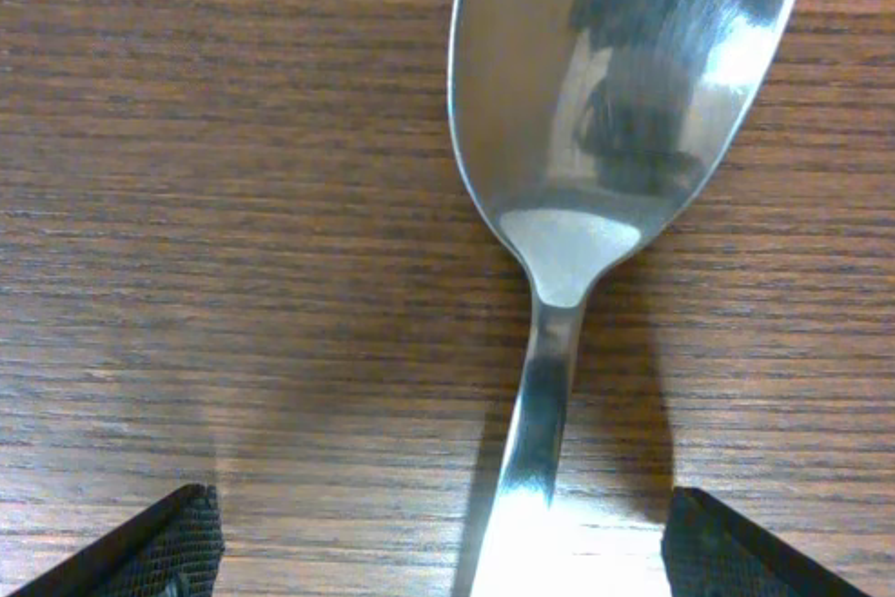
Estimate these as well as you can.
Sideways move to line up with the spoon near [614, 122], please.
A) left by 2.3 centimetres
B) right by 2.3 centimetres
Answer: B
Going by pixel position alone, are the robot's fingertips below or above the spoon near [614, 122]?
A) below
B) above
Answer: A
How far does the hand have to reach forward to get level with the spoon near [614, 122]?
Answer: 0.7 centimetres
